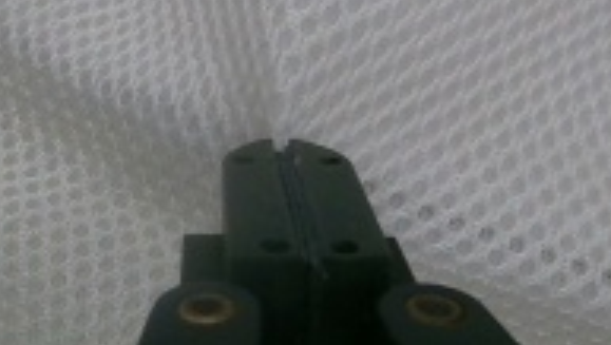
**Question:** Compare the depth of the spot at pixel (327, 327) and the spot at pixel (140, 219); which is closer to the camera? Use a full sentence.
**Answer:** Of the spot at pixel (327, 327) and the spot at pixel (140, 219), nearest the camera position is the spot at pixel (327, 327).

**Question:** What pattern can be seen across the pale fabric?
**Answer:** It is covered in a repeating pattern of small holes.

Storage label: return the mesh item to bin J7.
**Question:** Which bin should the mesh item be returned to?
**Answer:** Bin J7

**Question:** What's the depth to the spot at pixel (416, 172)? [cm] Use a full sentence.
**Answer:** The picture puts the spot at pixel (416, 172) at a depth of 13.0 centimeters.

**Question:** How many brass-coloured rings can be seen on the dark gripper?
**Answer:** There are two brass-coloured rings.

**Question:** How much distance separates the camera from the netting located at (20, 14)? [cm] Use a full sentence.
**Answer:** The distance between the lens and the netting located at (20, 14) is 15.5 centimeters.

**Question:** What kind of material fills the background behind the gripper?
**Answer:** A pale, mesh-like material fills the background.

